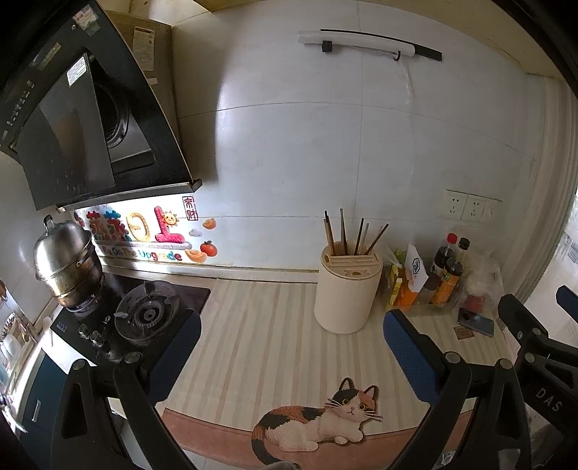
<question>Is the white container @ (x=348, y=281) less than 300 millimetres wide from edge to edge?
(A) No
(B) Yes</question>
<answer>(B) Yes</answer>
<question>camera frame: the location of the wooden chopstick @ (x=368, y=250) relative to the white container @ (x=348, y=281), as left/right, up/down, forward/back distances?
(A) right by 65 millimetres / down by 59 millimetres / forward by 66 millimetres
(B) left by 65 millimetres / down by 59 millimetres / forward by 66 millimetres
(C) left by 65 millimetres / up by 59 millimetres / forward by 66 millimetres
(D) right by 65 millimetres / up by 59 millimetres / forward by 66 millimetres</question>
<answer>(D) right by 65 millimetres / up by 59 millimetres / forward by 66 millimetres</answer>
